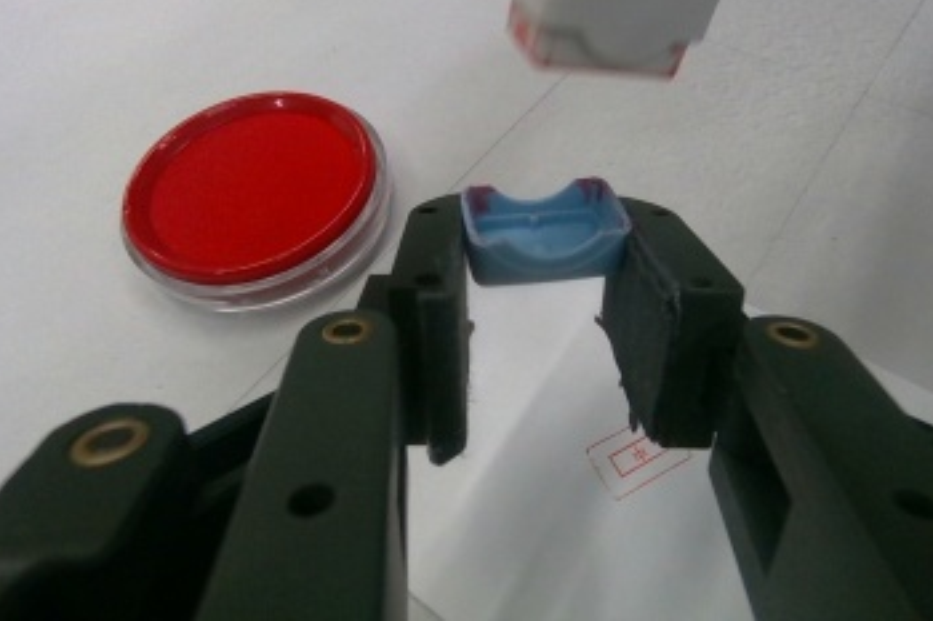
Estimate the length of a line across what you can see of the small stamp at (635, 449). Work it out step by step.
Physical size ≈ 1.3 cm
Opposite edges: (624, 429), (652, 480)
Size in the image = √((652 - 624)² + (480 - 429)²) = 58 px
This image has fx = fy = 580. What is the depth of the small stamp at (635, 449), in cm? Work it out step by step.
Depth = focal length × physical size / size in the image = 580 × 1.3 / 58 = 13.0 cm
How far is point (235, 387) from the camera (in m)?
0.154
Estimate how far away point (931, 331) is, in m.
0.150
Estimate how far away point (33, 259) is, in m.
0.181
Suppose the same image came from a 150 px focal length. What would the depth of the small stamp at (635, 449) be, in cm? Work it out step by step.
Depth = focal length × physical size / size in the image = 150 × 1.3 / 58 = 3.4 cm
